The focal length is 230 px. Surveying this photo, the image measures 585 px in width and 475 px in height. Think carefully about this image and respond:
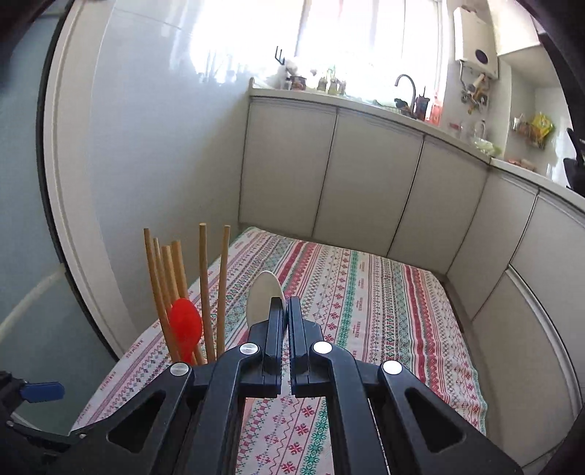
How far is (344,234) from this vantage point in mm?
1087

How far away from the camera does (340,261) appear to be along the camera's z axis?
565mm

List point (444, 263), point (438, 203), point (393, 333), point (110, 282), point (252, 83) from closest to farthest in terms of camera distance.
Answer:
point (110, 282) → point (393, 333) → point (252, 83) → point (438, 203) → point (444, 263)

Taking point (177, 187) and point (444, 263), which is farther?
point (444, 263)

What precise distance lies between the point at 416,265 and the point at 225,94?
1.21 metres

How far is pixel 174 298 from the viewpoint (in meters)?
0.17

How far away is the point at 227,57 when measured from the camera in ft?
1.90

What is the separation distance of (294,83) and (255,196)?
87.3cm

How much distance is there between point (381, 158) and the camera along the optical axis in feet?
2.85

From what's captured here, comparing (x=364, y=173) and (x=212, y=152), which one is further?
(x=364, y=173)

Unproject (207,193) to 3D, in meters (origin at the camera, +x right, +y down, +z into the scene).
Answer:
(-0.303, -0.204, 0.812)

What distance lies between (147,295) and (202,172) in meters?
0.46

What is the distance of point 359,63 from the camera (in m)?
1.13

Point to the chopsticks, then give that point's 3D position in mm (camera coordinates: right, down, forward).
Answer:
(203, 285), at (-54, 26, 140)

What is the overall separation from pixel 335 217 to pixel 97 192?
0.96m

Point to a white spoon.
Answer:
(264,296)

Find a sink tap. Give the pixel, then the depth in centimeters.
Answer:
(414, 92), 95.4 centimeters

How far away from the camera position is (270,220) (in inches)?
45.42

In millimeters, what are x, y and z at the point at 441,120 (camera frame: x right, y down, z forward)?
(1062, -862, 1078)

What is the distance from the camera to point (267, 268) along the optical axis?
19.68 inches
